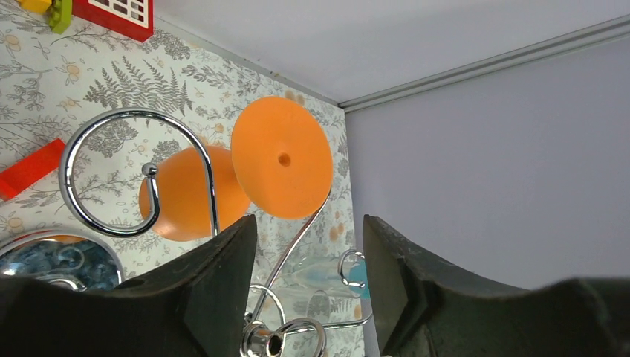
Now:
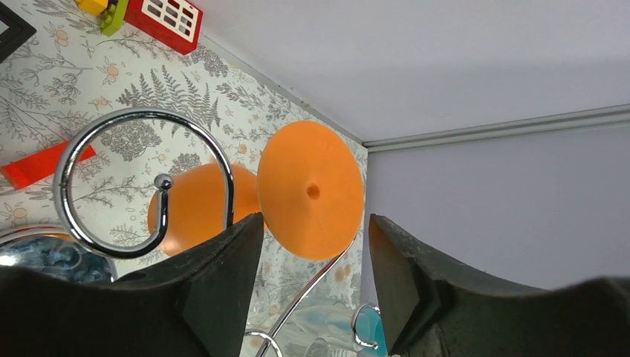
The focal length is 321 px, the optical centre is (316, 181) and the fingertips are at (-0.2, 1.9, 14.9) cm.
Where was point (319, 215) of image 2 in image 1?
[293, 179]
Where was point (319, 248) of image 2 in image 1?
[299, 207]
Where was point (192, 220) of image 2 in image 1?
[181, 202]
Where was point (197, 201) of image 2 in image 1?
[180, 182]
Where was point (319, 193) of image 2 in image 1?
[290, 160]
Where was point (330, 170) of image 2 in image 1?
[298, 139]
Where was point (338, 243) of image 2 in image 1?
[315, 201]
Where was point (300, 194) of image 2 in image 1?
[272, 164]
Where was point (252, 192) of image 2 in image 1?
[231, 168]
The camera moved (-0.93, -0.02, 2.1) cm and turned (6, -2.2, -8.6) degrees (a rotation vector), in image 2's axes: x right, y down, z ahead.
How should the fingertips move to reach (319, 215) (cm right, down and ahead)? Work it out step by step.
Same point in image 1: (293, 179)
Lens distortion: small
With the camera's turn undone = (293, 179) rotated by (-6, 2.2, 8.6) degrees = (303, 210)
Disparity in x = 303 - 319 = -16 px
Pixels from centre = 303 - 316 = -13 px
Depth = (focal length · move right - pixels from centre · move ahead) / disparity = (321 · (-0.93) - (-13) · 2.1) / (-16) = (-298.53 - (-27.3)) / (-16) = -271.23 / (-16) = 17.0 cm
Right of the camera = (x - centre x) · depth / focal length = (319 - 316) · 17.0 / 321 = 0.2 cm
Down from the camera = (y - centre y) · depth / focal length = (215 - 181) · 17.0 / 321 = 1.8 cm
Offset = (right, down, depth) - fingertips = (0.2, 1.8, 17.0) - (-0.2, 1.9, 14.9) = (0.4, -0.1, 2.1) cm
Is that point where the fingertips would close? maybe
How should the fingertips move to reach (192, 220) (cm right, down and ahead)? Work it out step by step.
Same point in image 1: (181, 202)
Lens distortion: small
With the camera's turn undone = (181, 202) rotated by (-6, 2.2, 8.6) degrees = (190, 216)
Disparity in y = 216 - 220 = -4 px, too small to triangulate
Depth by eye ≈ 23.6 cm
Right of the camera = (x - centre x) · depth / focal length = (192 - 316) · 23.6 / 321 = -9.1 cm
Down from the camera = (y - centre y) · depth / focal length = (220 - 181) · 23.6 / 321 = 2.9 cm
Offset = (right, down, depth) - fingertips = (-9.1, 2.9, 23.6) - (-0.2, 1.9, 14.9) = (-8.9, 1.0, 8.7) cm
Is that point where the fingertips would close? no
